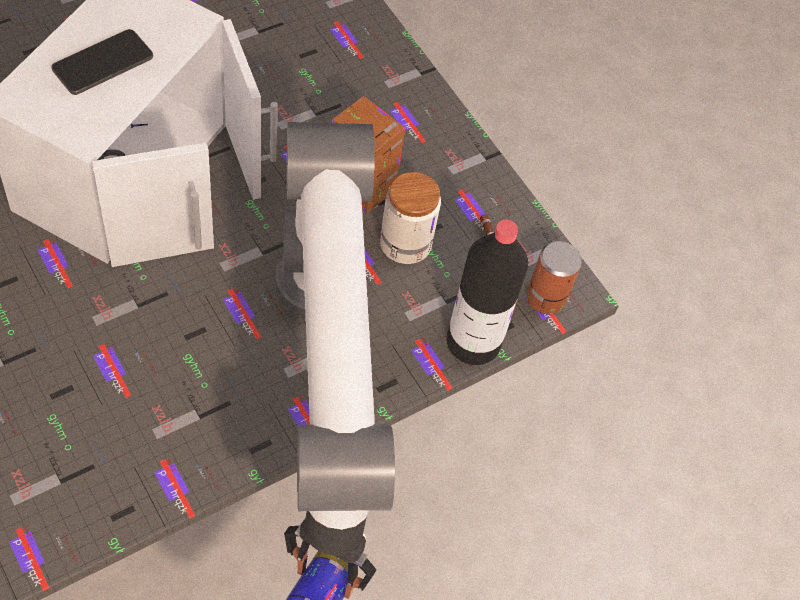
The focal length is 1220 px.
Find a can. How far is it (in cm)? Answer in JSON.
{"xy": [553, 277], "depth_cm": 188.9}
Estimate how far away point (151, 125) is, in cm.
209.3
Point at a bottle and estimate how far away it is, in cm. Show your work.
Location: (487, 295)
Edge pixels: (460, 282), (516, 301)
Size in the image = sqrt((516 - 460)^2 + (301 - 282)^2) = 59 px
True size ≈ 8.6 cm
Depth = focal length * true size / size in the image = 1220 * 8.6 / 59 = 177.8 cm
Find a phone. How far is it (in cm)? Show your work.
Location: (102, 61)
Edge pixels: (61, 80), (143, 42)
Size in the image = sqrt((143 - 61)^2 + (80 - 42)^2) = 90 px
True size ≈ 13.8 cm
Depth = focal length * true size / size in the image = 1220 * 13.8 / 90 = 187.1 cm
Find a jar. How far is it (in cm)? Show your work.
Location: (410, 217)
Edge pixels: (384, 212), (436, 223)
Size in the image = sqrt((436 - 384)^2 + (223 - 212)^2) = 53 px
True size ≈ 8.3 cm
Depth = focal length * true size / size in the image = 1220 * 8.3 / 53 = 191.1 cm
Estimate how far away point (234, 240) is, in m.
2.000
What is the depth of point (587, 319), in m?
1.985
